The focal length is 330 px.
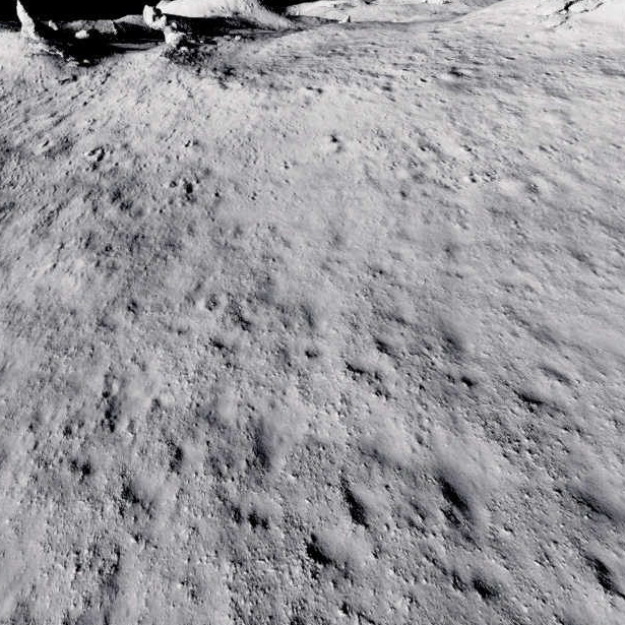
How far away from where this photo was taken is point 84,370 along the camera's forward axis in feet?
30.6

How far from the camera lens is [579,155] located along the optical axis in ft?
47.3

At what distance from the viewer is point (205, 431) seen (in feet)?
25.6

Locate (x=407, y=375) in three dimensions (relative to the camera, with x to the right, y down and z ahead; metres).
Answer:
(2.44, 1.63, 8.37)

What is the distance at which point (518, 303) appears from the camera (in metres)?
9.81

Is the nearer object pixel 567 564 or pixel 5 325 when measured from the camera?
pixel 567 564

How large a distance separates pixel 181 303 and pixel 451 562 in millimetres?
9732

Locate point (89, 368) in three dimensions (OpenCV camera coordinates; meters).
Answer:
(-6.41, 1.61, 9.36)

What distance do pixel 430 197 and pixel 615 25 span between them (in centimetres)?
2108

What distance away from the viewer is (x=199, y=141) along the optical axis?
1925cm

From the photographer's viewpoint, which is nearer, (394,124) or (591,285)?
(591,285)

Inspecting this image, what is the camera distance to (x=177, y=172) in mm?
16976

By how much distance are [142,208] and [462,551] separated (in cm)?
1655

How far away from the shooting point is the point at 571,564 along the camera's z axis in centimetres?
550

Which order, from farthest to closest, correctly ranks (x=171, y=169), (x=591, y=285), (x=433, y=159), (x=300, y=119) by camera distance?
(x=300, y=119), (x=171, y=169), (x=433, y=159), (x=591, y=285)

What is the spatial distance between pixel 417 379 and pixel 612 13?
3082cm

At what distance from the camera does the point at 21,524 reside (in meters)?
6.66

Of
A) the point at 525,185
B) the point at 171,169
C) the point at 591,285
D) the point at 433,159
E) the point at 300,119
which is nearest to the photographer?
the point at 591,285

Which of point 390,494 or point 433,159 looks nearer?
point 390,494

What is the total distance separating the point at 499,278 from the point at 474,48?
77.2 ft

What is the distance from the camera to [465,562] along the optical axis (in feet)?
18.5

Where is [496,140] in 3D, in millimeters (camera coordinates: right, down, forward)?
(9101, -8494, 16151)

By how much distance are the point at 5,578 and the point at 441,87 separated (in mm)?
27960
